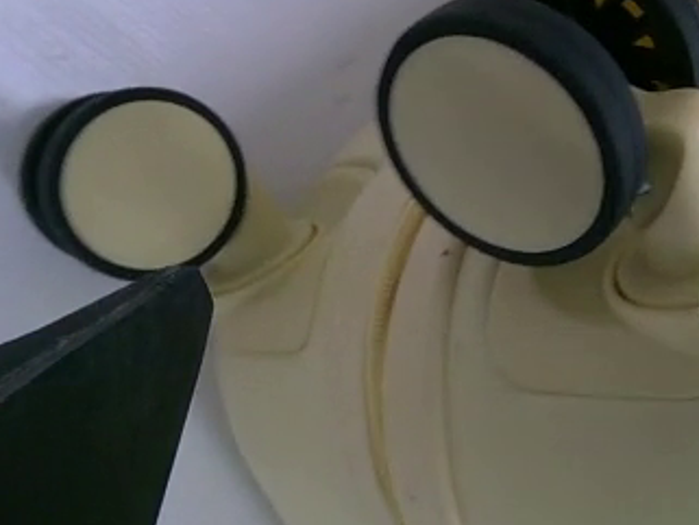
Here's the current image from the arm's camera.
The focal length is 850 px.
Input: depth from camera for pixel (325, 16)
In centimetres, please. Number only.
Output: 34.8
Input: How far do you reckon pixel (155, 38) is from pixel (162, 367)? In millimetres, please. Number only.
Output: 186
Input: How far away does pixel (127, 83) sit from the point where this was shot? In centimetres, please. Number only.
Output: 29.1
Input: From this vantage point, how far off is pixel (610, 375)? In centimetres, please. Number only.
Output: 17.4
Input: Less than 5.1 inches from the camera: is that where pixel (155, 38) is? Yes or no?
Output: No.
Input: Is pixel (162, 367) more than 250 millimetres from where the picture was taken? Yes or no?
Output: No.
